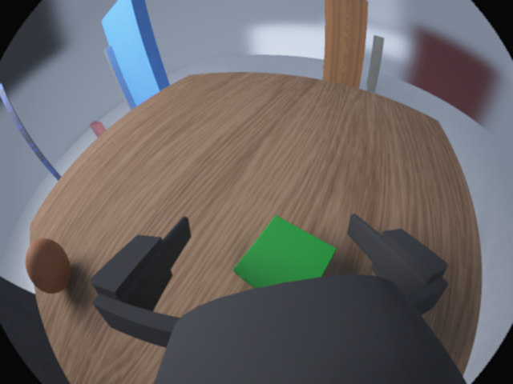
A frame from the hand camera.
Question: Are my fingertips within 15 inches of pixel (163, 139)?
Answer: Yes

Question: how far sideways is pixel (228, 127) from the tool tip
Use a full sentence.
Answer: Compared with the fingertips, pixel (228, 127) sits off to the side by 1.9 inches left.

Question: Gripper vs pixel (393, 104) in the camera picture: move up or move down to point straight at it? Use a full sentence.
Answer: In this camera frame, the fingers aim at pixel (393, 104) once they move up.

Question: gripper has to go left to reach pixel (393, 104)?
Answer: No

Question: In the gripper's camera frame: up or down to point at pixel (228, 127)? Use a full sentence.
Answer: Going by the hand-eye camera, the hand must shift toward pixel (228, 127) up.

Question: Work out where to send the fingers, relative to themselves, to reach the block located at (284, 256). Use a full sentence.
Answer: My fingers reach the block located at (284, 256) once I move 0.2 inches right, 0.1 inches down and 1.1 inches back.

